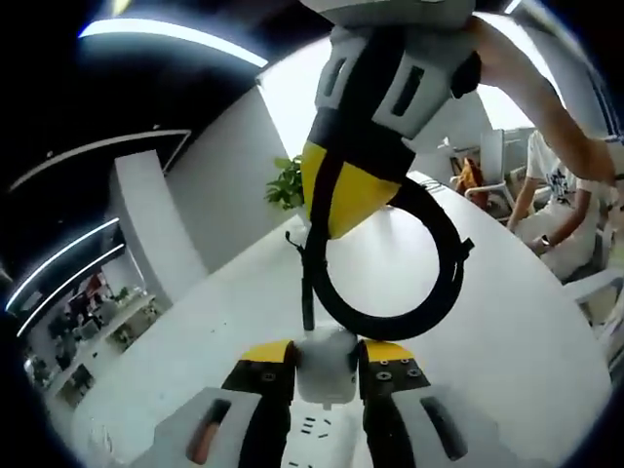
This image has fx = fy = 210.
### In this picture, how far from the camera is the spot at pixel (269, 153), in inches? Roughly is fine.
Approximately 87 inches.

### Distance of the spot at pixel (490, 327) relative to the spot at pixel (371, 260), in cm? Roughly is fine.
That's roughly 28 centimetres.

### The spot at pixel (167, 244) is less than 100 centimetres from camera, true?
Nope

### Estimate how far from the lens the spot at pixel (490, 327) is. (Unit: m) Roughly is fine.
0.15 metres.

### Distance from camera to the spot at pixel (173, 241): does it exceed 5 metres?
Nope

